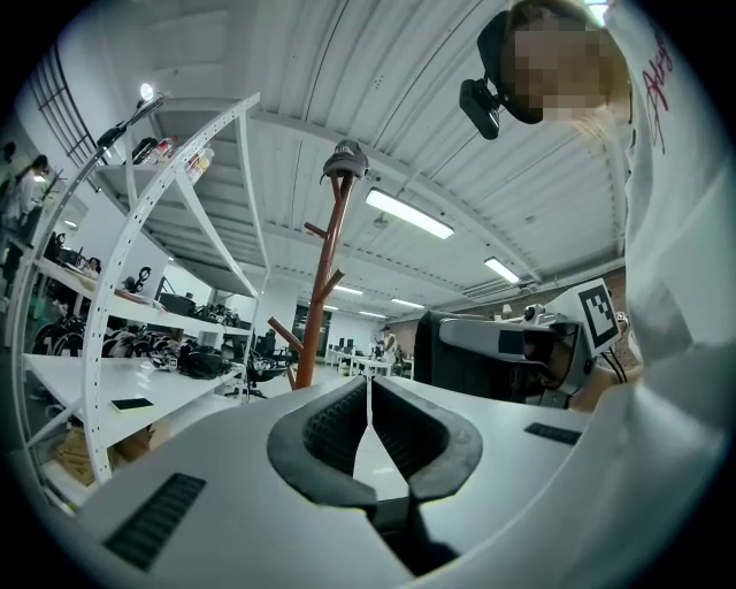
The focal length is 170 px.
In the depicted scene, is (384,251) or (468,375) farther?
(384,251)

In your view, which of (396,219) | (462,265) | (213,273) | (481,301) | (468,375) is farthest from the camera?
(481,301)

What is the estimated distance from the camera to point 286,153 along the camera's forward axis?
1.563 m

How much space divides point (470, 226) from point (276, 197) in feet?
9.311

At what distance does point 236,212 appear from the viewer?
107.7 centimetres

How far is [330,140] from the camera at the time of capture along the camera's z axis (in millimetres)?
1282

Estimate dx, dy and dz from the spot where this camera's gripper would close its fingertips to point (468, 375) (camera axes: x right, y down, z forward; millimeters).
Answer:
(82, 19, 23)

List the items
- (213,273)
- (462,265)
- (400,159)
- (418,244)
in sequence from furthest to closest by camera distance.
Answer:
(462,265)
(418,244)
(400,159)
(213,273)

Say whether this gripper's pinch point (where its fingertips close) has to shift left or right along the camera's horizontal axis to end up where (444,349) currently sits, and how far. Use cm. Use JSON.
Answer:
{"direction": "right", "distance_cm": 6.5}

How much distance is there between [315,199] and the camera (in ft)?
7.439

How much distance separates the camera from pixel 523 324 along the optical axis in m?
0.116

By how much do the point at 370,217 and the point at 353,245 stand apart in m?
0.835

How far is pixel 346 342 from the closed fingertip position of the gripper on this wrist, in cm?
484.6

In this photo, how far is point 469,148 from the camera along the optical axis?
50.76 inches

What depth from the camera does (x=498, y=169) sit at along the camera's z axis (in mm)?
1399

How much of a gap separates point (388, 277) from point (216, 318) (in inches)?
142.19

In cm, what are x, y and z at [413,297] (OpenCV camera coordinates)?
(134.6, 9.8, 494.9)

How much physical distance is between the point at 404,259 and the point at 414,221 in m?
1.607

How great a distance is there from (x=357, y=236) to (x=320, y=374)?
3.675m

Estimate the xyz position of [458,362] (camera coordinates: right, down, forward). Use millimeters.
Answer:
(82, 62, 140)

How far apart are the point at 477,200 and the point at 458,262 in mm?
1651

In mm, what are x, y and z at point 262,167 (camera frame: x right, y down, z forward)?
(-1322, -1608, 1716)

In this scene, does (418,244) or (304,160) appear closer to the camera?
(304,160)

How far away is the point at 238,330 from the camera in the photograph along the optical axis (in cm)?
150.0

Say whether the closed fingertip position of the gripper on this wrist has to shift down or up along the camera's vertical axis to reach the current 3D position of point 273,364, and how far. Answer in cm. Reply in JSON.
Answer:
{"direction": "down", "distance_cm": 98.7}

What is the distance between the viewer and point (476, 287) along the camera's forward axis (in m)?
4.194

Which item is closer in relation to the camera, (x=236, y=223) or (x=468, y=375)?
(x=468, y=375)
